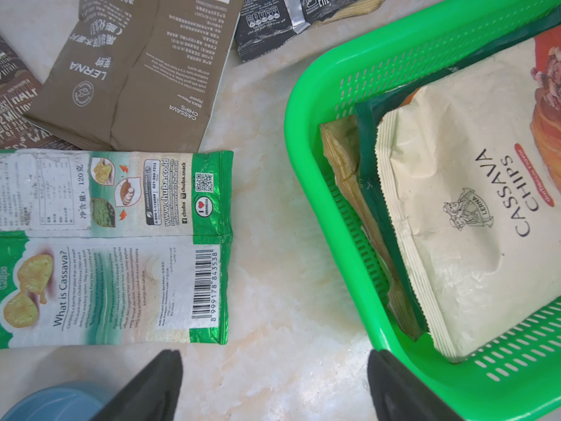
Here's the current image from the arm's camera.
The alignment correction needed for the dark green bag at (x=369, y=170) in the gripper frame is 0.09 meters right and 0.03 meters up.
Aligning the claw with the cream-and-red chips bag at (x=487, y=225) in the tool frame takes 0.16 meters right and 0.01 meters up.
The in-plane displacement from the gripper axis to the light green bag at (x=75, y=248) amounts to 0.18 meters left and 0.04 meters down.
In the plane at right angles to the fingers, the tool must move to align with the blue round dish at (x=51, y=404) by 0.19 meters left and 0.14 meters down.
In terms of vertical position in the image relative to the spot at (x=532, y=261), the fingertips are further down.
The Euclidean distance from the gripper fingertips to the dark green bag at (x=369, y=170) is 0.17 meters.
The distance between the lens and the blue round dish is 0.21 meters.
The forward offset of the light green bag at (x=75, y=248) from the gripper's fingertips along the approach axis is 0.13 meters.
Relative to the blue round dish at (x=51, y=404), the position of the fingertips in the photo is higher.
